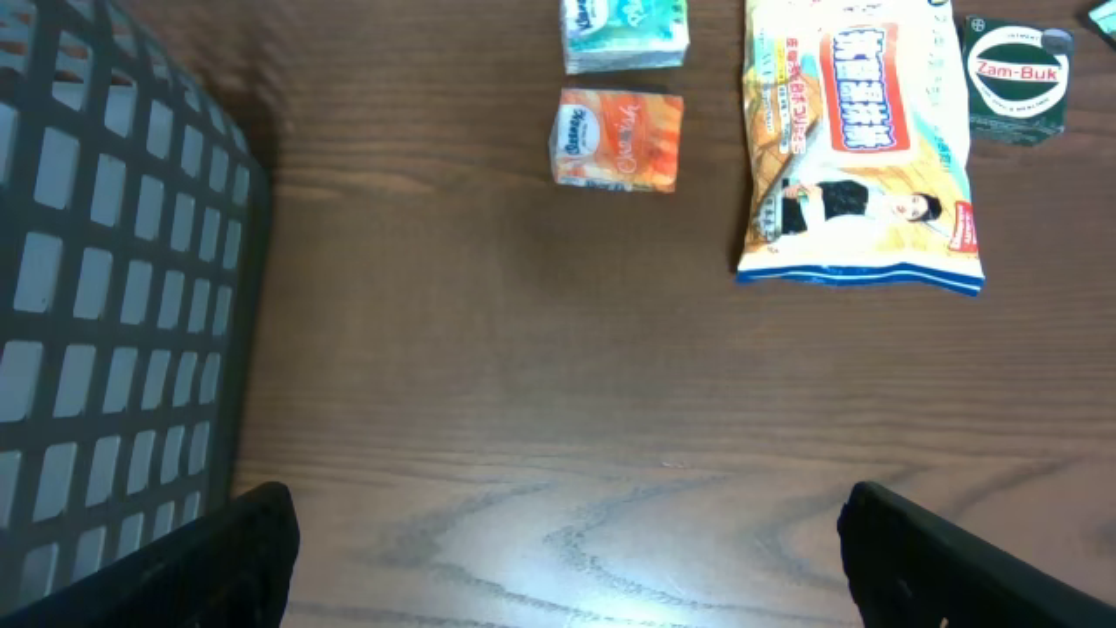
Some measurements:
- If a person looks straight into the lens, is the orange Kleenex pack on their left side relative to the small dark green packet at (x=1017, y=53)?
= no
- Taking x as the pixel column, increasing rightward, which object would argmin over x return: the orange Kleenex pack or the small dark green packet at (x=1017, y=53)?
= the orange Kleenex pack
